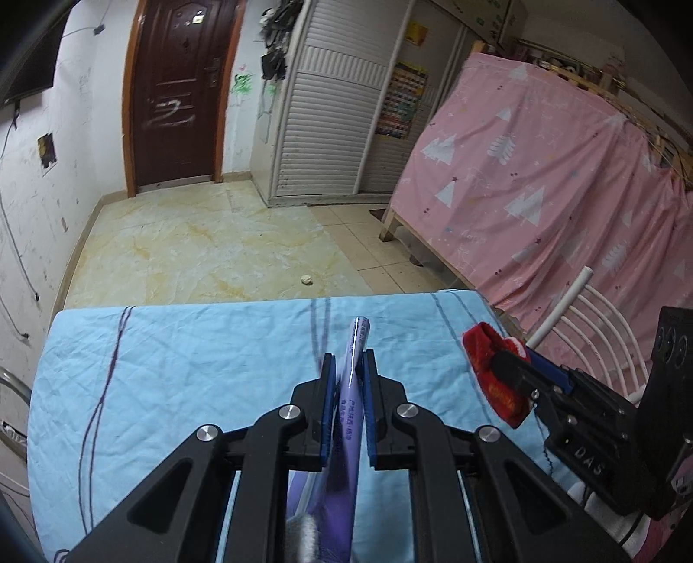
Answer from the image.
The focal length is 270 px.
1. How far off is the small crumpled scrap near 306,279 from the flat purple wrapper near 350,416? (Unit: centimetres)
Approximately 134.3 cm.
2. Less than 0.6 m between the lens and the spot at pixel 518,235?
Nope
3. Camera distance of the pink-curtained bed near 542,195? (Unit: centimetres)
97.2 cm, roughly.
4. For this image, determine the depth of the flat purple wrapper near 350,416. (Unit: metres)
Maybe 0.097 m.
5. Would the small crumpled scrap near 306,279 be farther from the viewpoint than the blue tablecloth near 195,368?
Yep
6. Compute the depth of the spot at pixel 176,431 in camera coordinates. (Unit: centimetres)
Its depth is about 15.5 cm.
